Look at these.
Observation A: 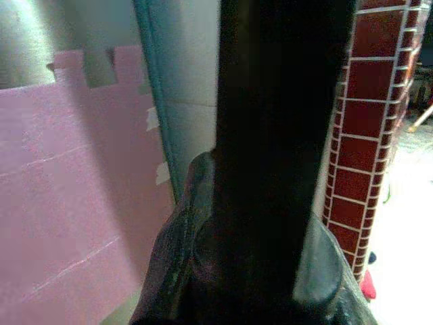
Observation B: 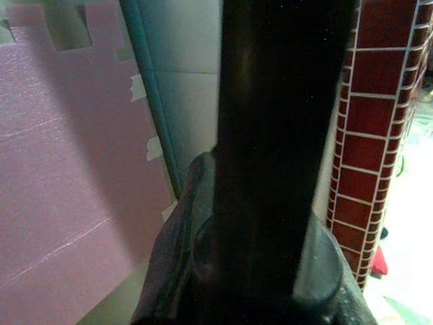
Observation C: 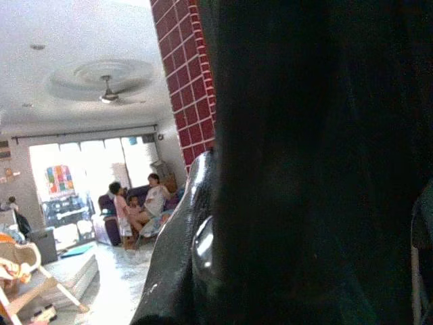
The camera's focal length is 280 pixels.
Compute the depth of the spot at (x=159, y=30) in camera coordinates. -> Roughly 30.5 in.
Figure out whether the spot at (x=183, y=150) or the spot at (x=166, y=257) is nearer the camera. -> Pretty sure it's the spot at (x=166, y=257).
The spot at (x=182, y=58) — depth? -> Maybe 27.8 in.
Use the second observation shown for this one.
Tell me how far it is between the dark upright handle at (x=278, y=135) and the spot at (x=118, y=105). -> 15.2 in
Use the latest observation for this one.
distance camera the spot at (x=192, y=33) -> Maybe 26.2 in.
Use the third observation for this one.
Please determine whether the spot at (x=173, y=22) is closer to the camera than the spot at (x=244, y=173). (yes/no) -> No.
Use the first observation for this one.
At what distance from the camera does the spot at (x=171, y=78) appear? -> The depth is 22.6 in.
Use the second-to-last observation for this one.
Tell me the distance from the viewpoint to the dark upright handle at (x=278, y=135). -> Its depth is about 2.0 in.
